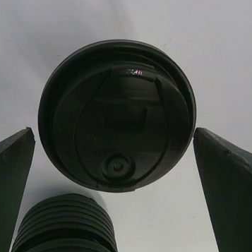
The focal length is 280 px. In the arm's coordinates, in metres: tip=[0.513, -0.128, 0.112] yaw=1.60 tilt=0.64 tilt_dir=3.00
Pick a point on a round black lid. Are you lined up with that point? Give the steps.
Round black lid: pixel (117, 116)
Spot straight below the gripper: (112, 135)
Offset right in the image ≈ 0.002 m
Offset up in the image ≈ 0.014 m
Image right, in the arm's axes = (cos(yaw), sin(yaw)) = (cos(1.60), sin(1.60)) = (-0.029, 1.000)
Image up, in the arm's axes = (-sin(yaw), cos(yaw)) = (-1.000, -0.029)
Move = offset right · image right + offset up · image up = 0.002 · (-0.029, 1.000) + 0.014 · (-1.000, -0.029) = (-0.014, 0.002) m
Goal = tip + move = (0.513, -0.128) + (-0.014, 0.002) = (0.499, -0.126) m
Distance to move = √((-0.014)² + 0.002²) = 0.014 m
Lined up (within 0.02 m)? 0.014 < 0.02, so yes
